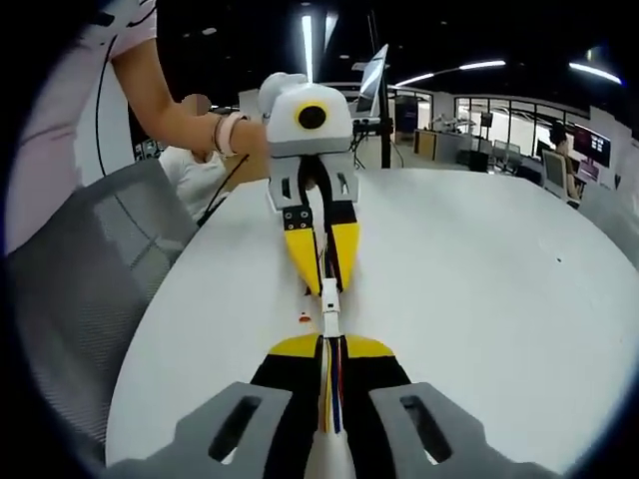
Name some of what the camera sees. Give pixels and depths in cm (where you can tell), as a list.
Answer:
- white table (479, 299): 16.4 cm
- white connector (327, 311): 13.4 cm
- tilted screen (371, 82)

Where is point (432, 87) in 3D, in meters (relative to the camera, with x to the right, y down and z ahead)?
(2.913, -4.298, 4.088)

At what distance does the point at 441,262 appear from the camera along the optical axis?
0.218 meters

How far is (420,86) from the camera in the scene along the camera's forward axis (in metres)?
4.170

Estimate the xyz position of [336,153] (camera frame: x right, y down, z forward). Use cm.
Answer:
(0.9, -8.6, 18.9)

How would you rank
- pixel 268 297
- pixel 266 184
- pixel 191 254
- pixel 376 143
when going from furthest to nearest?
pixel 376 143
pixel 266 184
pixel 191 254
pixel 268 297

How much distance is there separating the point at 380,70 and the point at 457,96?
6250 millimetres

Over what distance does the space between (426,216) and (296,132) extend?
0.254 metres

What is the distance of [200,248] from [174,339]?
16.2 centimetres

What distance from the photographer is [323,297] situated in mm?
138

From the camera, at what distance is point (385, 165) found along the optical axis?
732 mm

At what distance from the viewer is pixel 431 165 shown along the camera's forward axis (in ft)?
11.574

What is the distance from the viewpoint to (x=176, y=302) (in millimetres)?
184

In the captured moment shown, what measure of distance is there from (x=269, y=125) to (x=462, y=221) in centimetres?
31.9

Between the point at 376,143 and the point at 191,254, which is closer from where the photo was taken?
the point at 191,254

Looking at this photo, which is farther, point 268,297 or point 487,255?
point 487,255

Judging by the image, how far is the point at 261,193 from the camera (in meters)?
0.465

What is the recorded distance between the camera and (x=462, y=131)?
143.57 inches
